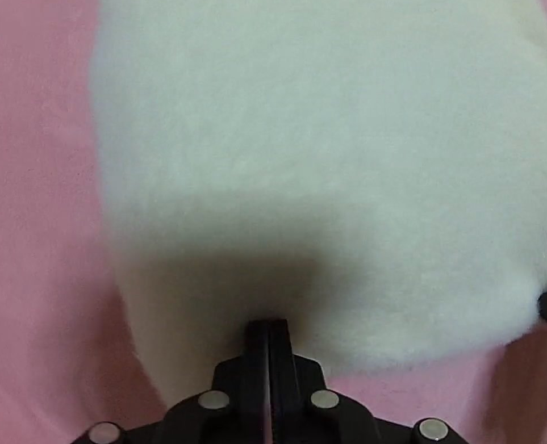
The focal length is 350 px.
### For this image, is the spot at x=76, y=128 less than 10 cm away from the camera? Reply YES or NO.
NO.

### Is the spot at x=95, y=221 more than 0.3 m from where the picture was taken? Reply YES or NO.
NO.

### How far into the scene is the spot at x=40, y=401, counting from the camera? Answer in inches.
Roughly 5.8 in from the viewpoint.

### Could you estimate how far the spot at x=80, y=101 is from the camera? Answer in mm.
Close to 159 mm.

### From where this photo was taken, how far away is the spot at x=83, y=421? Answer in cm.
Depth: 15.2 cm.

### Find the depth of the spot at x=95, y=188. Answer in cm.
16.1 cm.

